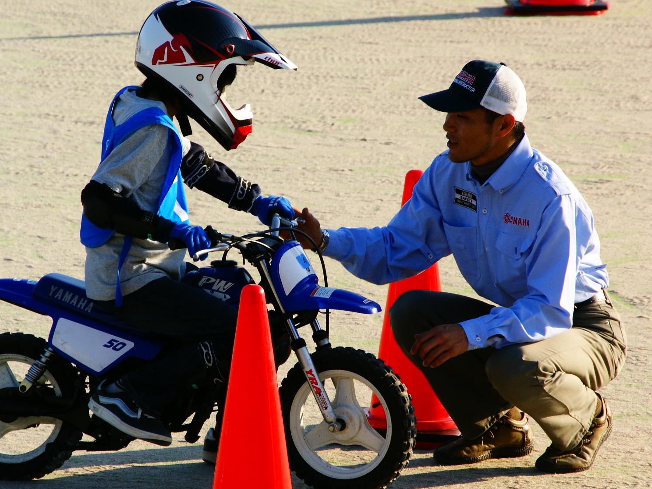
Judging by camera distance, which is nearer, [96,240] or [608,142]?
[96,240]

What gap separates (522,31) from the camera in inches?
896

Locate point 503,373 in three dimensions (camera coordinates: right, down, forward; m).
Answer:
(0.67, 0.49, 8.22)

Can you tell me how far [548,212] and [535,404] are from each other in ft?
2.37

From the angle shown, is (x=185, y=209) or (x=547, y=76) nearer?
(x=185, y=209)

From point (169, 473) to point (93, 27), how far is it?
47.2ft

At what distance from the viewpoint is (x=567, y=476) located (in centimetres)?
857

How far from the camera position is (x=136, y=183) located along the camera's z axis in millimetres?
7993

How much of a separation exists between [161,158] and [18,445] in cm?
160

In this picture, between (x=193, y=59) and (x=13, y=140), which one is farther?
(x=13, y=140)

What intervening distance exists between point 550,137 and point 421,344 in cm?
898

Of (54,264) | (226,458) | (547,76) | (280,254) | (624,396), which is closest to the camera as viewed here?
(226,458)

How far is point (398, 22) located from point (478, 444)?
14707 millimetres

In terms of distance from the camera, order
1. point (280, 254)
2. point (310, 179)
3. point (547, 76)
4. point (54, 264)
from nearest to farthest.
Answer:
point (280, 254), point (54, 264), point (310, 179), point (547, 76)

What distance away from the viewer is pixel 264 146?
1660 centimetres

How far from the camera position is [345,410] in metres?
8.14

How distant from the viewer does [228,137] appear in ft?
28.0

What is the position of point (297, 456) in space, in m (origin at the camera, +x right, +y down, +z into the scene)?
(-0.11, 0.79, 8.18)

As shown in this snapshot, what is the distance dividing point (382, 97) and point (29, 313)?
787 centimetres

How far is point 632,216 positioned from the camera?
46.8 ft

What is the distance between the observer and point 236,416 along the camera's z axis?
22.4 feet

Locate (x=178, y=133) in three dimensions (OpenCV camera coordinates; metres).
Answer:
(-0.55, -0.42, 8.18)

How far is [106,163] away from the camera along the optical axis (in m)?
8.00
